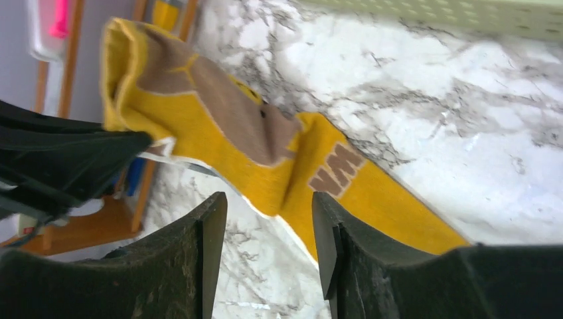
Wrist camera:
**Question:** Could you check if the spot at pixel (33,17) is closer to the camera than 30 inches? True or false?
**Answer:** true

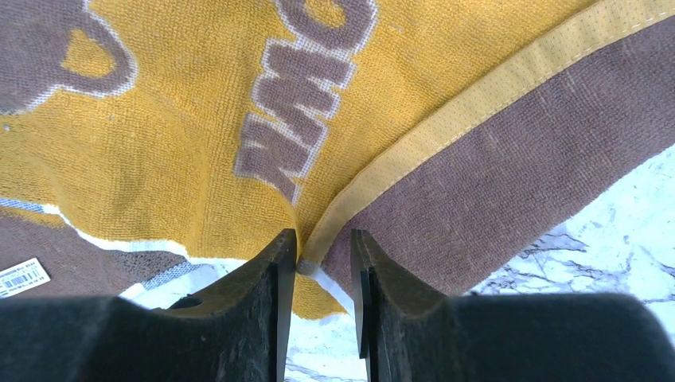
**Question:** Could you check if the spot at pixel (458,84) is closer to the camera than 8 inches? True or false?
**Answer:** true

